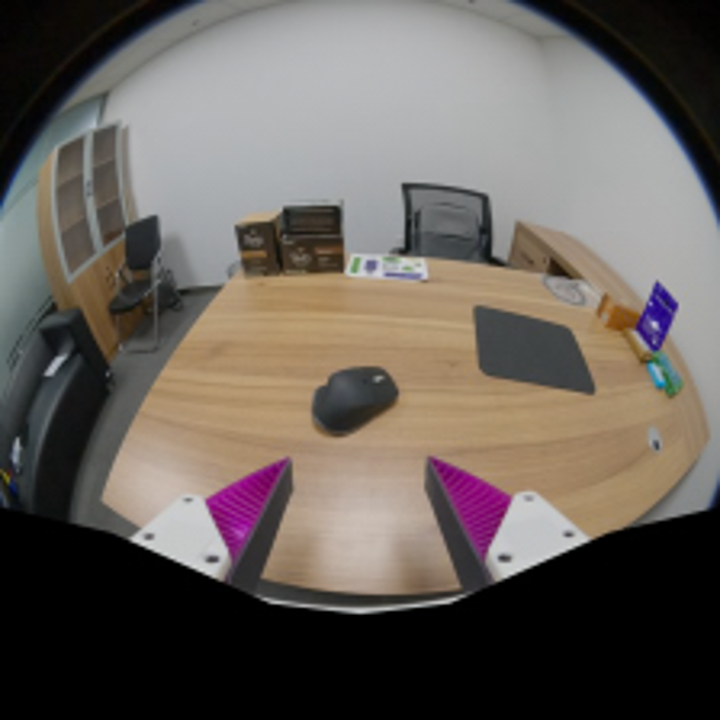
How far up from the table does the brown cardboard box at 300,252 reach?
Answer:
9.0 centimetres.
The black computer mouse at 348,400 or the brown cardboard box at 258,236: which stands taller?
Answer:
The brown cardboard box.
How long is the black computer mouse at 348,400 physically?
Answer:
10.4 centimetres.
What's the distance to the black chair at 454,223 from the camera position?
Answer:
100.3 centimetres.
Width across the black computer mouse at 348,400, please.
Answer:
7.2 centimetres.
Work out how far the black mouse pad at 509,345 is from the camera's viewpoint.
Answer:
46.4 centimetres.
